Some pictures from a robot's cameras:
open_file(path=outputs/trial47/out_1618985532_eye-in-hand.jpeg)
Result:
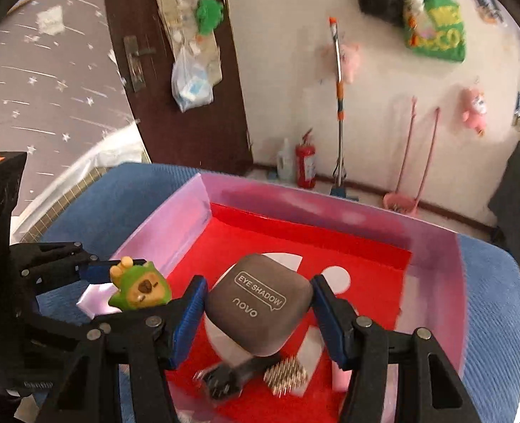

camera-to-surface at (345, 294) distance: 19.2 cm
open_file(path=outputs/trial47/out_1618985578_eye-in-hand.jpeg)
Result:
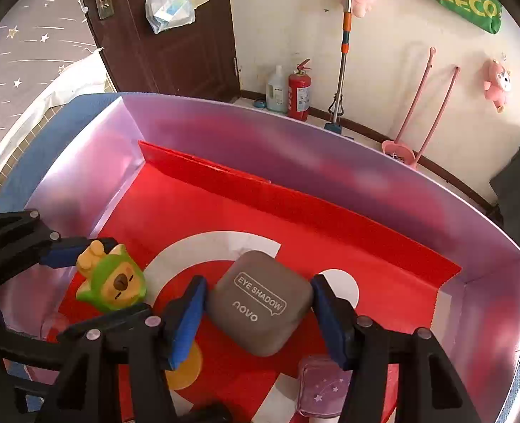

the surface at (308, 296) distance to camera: 9.7 cm
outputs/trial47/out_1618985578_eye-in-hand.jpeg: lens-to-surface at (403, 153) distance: 101.8 cm
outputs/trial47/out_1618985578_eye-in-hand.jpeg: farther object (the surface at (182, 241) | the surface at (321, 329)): the surface at (182, 241)
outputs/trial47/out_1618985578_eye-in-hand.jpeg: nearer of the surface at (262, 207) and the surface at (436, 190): the surface at (436, 190)
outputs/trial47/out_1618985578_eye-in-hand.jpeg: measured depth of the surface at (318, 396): 7.6 cm
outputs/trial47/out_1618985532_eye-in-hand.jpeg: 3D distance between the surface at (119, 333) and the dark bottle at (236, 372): 11.5 cm
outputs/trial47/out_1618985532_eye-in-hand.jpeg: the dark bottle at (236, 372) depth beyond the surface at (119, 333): 7.5 cm
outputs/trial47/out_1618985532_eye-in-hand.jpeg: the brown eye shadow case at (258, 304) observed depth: 9.6 cm
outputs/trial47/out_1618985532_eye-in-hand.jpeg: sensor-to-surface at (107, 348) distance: 5.2 cm
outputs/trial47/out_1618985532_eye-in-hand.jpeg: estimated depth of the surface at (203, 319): 19.2 cm
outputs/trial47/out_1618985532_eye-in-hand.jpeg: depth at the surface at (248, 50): 105.0 cm
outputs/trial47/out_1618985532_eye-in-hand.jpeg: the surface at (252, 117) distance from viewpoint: 138.6 cm
